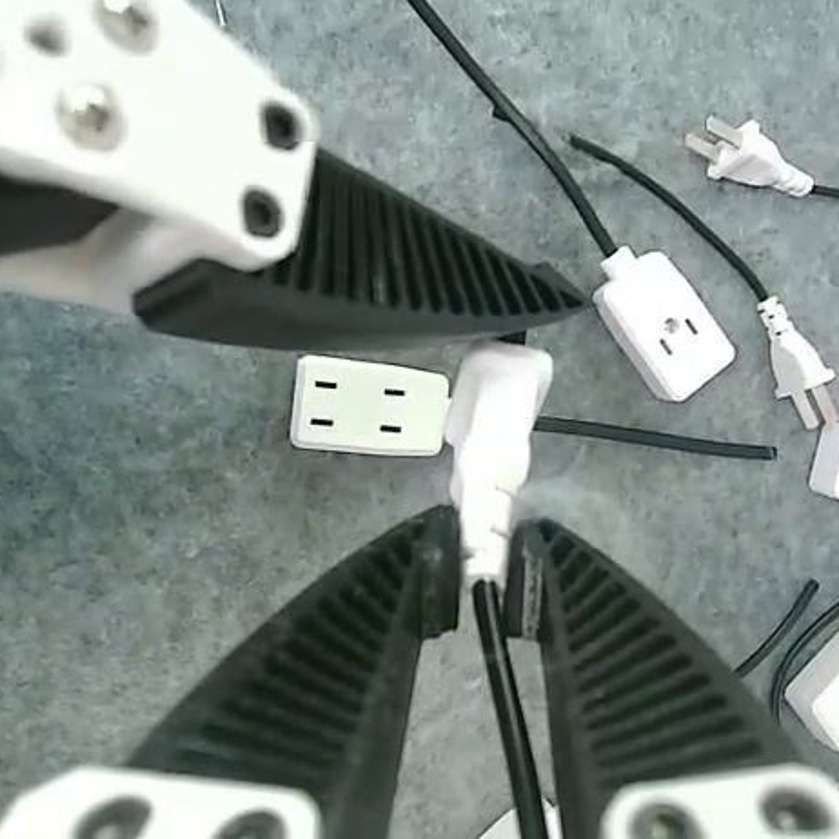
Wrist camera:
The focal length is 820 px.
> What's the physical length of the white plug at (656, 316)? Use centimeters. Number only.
5.7
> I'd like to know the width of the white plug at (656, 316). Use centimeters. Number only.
3.2
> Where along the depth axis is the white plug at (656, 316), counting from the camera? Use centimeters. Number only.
29.0
